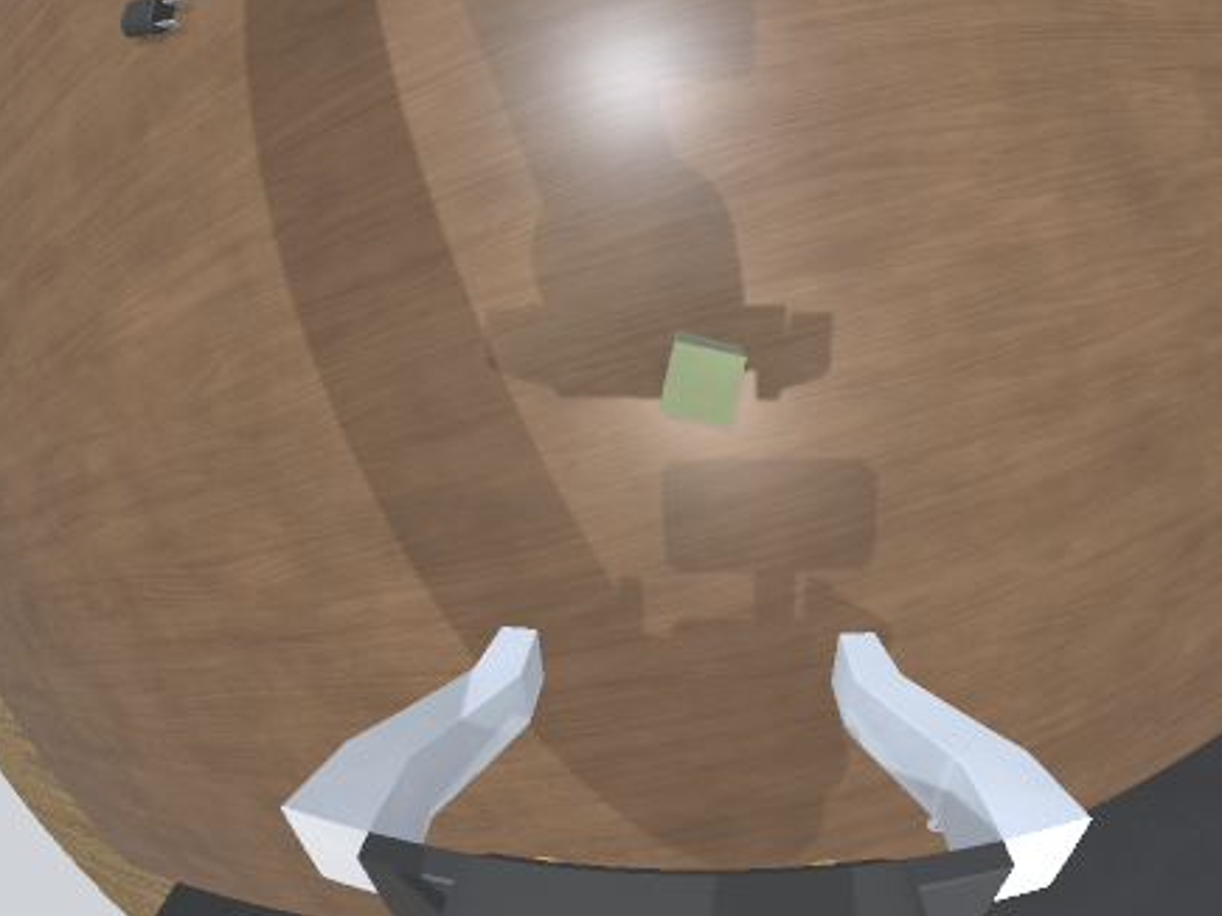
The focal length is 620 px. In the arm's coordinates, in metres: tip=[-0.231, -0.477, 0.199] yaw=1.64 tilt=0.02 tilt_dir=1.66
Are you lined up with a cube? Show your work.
Cube: pixel (703, 377)
Spot straight below the gripper: (685, 455)
Offset right in the image ≈ 0.007 m
Offset up in the image ≈ 0.040 m
Image right, in the arm's axes = (cos(yaw), sin(yaw)) = (cos(1.64), sin(1.64)) = (-0.069, 0.998)
Image up, in the arm's axes = (-sin(yaw), cos(yaw)) = (-0.998, -0.069)
Move = offset right × image right + offset up × image up = 0.007 × (-0.069, 0.998) + 0.040 × (-0.998, -0.069) = (-0.040, 0.004) m
Goal = tip + move = (-0.231, -0.477) + (-0.040, 0.004) = (-0.271, -0.473) m
Length of the move = √((-0.040)² + 0.004²) = 0.040 m
Lined up (within 0.02 m)? 0.040 ≥ 0.02, so no
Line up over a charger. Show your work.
Charger: pixel (150, 15)
Spot straight below the gripper: (685, 455)
Offset right in the image ≈ -0.281 m
Offset up in the image ≈ 0.225 m
Image right, in the arm's axes = (cos(yaw), sin(yaw)) = (cos(1.64), sin(1.64)) = (-0.069, 0.998)
Image up, in the arm's axes = (-sin(yaw), cos(yaw)) = (-0.998, -0.069)
Move = offset right × image right + offset up × image up = -0.281 × (-0.069, 0.998) + 0.225 × (-0.998, -0.069) = (-0.205, -0.296) m
Goal = tip + move = (-0.231, -0.477) + (-0.205, -0.296) = (-0.436, -0.773) m
Length of the move = √((-0.205)² + (-0.296)²) = 0.360 m
Already lined up (within 0.02 m)? 0.360 ≥ 0.02, so no
